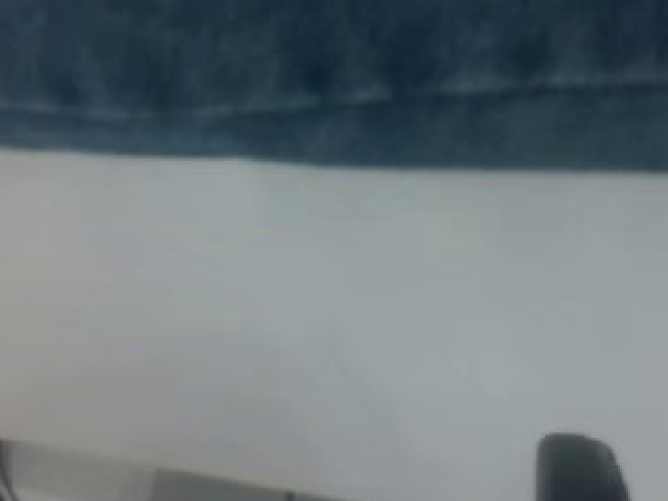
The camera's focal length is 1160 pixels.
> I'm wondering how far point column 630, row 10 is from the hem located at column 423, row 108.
approximately 1.5 inches
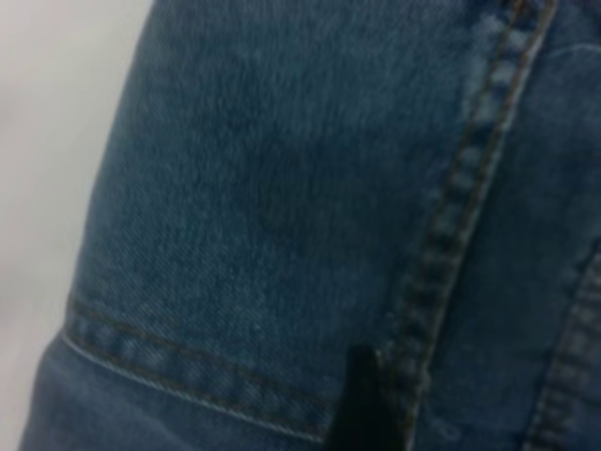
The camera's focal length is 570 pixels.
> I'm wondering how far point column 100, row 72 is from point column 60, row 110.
approximately 0.7 inches
